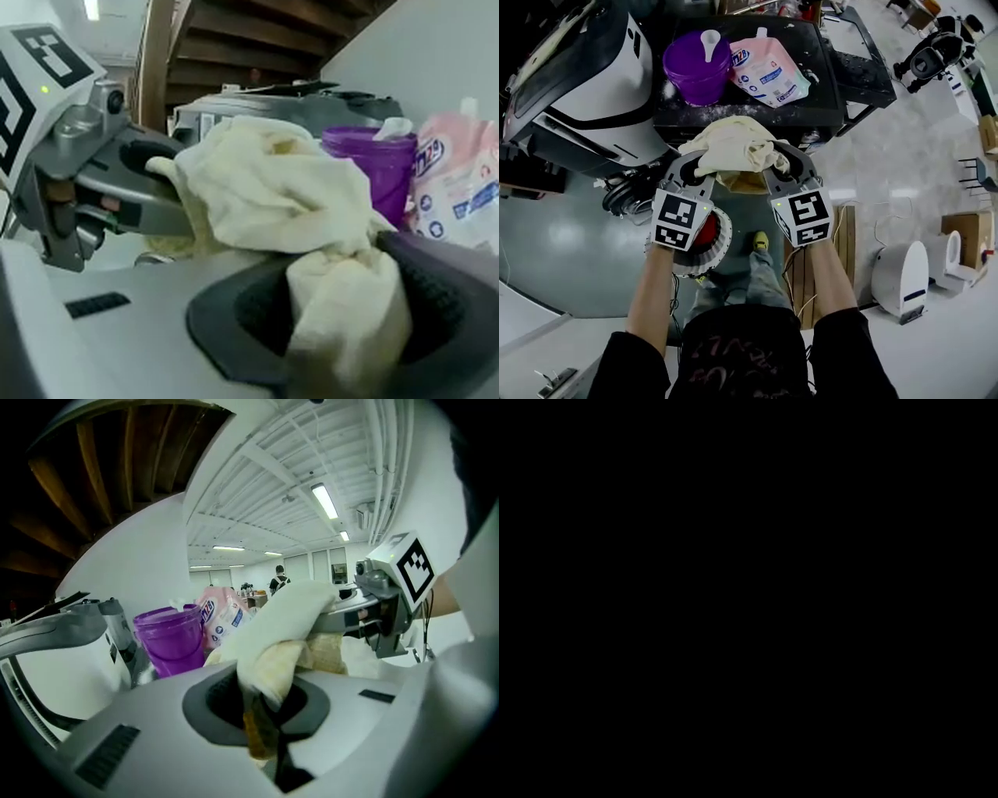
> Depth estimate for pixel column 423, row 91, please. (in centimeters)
112.6 cm.
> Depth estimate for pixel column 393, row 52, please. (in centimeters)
118.6 cm.
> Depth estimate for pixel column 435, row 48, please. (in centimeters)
93.6 cm.
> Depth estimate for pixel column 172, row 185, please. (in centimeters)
16.6 cm.
